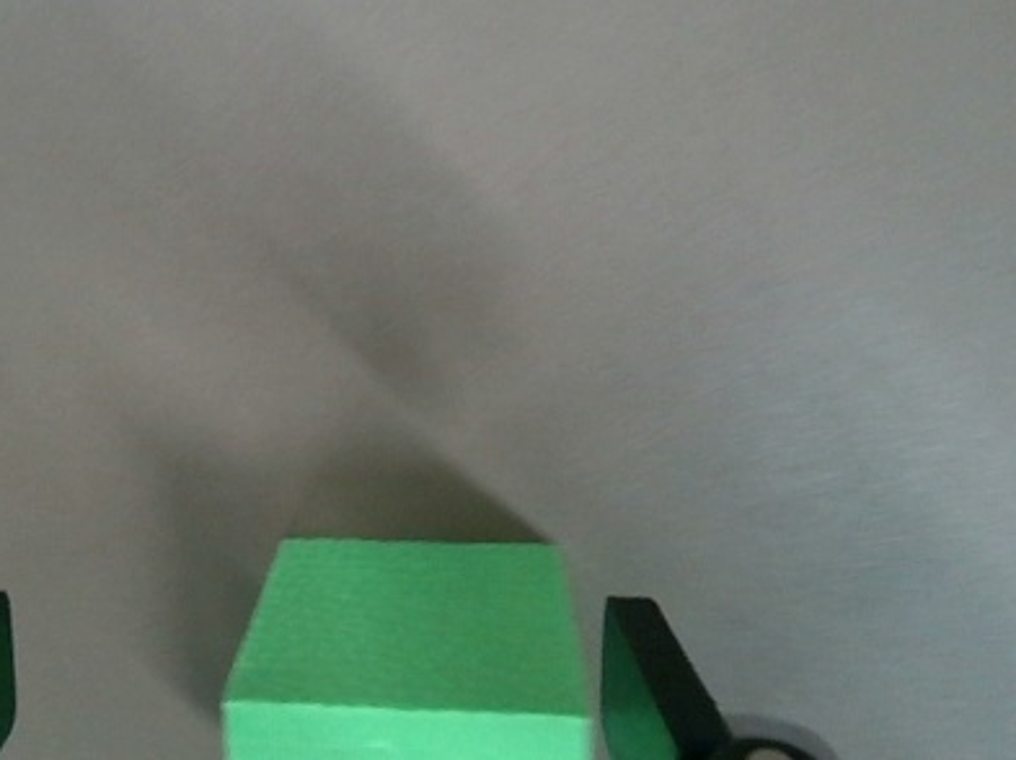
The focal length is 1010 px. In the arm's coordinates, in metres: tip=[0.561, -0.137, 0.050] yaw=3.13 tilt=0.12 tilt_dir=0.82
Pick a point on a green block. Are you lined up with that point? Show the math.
Green block: at (404, 696)
Spot straight below the gripper: (343, 512)
Gap right in the image ≈ 0.015 m
Gap up in the image ≈ -0.010 m
Image right, in the arm's axes = (cos(yaw), sin(yaw)) = (cos(3.13), sin(3.13)) = (-1.000, 0.012)
Image up, in the arm's axes = (-sin(yaw), cos(yaw)) = (-0.012, -1.000)
Move = gap right · image right + gap up · image up = 0.015 · (-1.000, 0.012) + (-0.010) · (-0.012, -1.000) = (-0.015, 0.010) m
Goal = tip + move = (0.561, -0.137) + (-0.015, 0.010) = (0.546, -0.127) m
Distance to move = √((-0.015)² + 0.010²) = 0.018 m
Lined up (within 0.02 m)? 0.018 < 0.02, so yes
